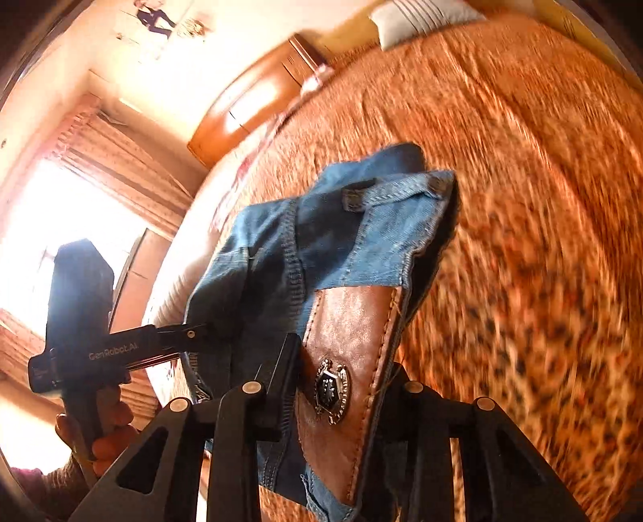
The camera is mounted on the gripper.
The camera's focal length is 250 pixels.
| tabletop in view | No. |
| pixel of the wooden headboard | (249, 105) |
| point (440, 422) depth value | 0.2 feet. |
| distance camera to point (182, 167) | 6.8 feet. |
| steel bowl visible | No. |
